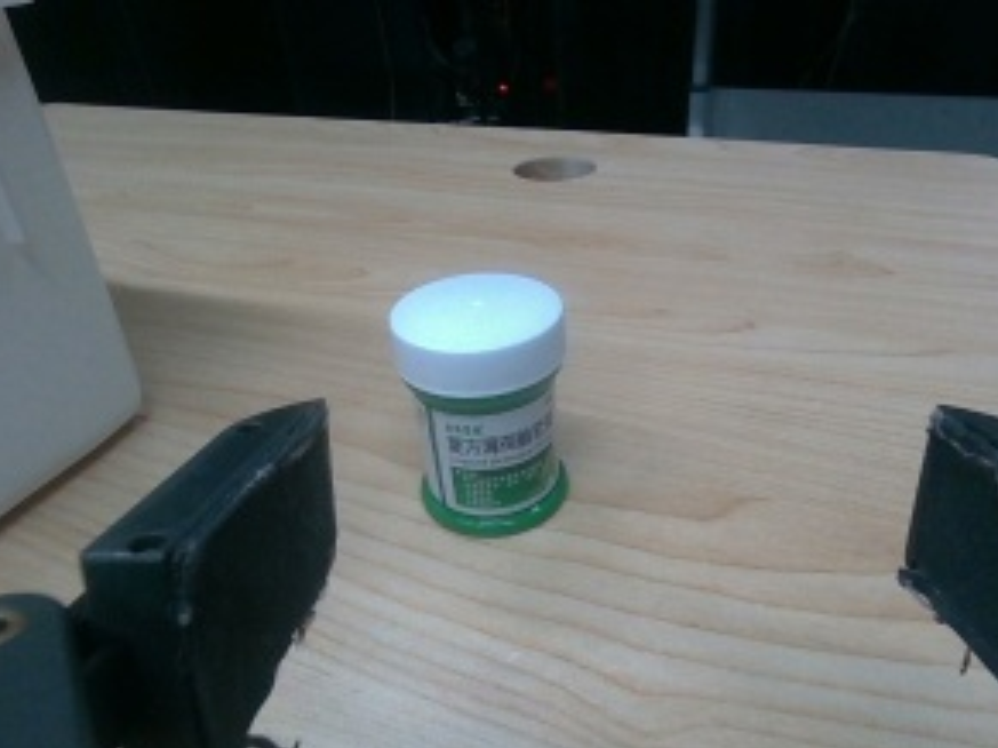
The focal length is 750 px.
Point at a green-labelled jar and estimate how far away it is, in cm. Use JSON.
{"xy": [474, 320], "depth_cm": 16.9}
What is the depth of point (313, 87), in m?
1.950
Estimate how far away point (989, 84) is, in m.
1.728
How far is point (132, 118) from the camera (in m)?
0.606
